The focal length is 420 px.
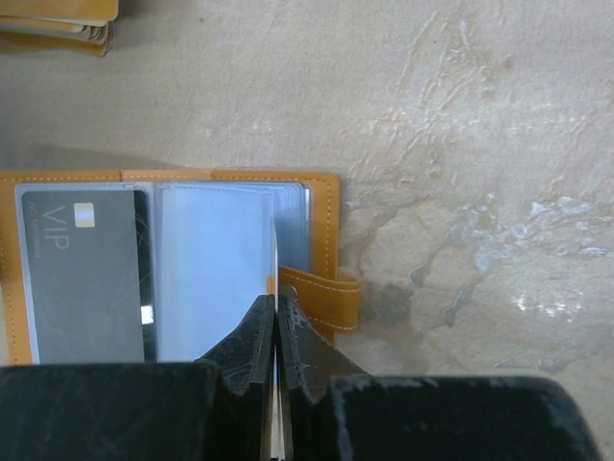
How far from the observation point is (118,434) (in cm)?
2.9

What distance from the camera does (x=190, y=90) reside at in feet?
0.604

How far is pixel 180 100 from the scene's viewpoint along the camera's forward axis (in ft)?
0.610

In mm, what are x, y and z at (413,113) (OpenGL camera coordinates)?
(41, 45, -165)

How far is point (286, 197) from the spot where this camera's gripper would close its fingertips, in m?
0.050

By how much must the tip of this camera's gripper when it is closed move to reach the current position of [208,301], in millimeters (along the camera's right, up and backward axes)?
(-34, -3, -36)

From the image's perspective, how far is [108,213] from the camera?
17.6 centimetres

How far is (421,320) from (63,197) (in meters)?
0.162

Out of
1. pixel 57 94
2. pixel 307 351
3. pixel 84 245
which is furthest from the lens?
pixel 57 94

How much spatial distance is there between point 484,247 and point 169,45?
6.27 inches

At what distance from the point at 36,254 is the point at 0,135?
84mm

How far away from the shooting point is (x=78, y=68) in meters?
0.195

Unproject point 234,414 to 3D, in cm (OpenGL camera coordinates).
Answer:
(-0.8, -2.0, -4.4)

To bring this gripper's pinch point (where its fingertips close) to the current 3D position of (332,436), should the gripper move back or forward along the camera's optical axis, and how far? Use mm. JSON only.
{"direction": "back", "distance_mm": 114}

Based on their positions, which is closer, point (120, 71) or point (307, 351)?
point (307, 351)

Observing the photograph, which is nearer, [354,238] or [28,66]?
[354,238]

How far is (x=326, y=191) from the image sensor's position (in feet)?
0.569

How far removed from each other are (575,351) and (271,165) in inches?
5.59

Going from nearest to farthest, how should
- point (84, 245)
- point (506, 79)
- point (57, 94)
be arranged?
point (506, 79), point (84, 245), point (57, 94)

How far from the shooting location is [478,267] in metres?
0.169

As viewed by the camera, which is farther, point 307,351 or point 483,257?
point 483,257

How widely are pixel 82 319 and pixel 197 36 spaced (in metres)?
0.135

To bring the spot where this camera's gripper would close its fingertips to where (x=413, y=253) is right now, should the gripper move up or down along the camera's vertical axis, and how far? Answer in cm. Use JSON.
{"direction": "up", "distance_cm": 1.9}

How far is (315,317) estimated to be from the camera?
17.2 cm

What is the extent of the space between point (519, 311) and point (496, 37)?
0.104 metres

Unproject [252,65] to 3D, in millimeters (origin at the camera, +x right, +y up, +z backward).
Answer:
(-23, 70, -176)

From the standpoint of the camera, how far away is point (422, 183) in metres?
0.169
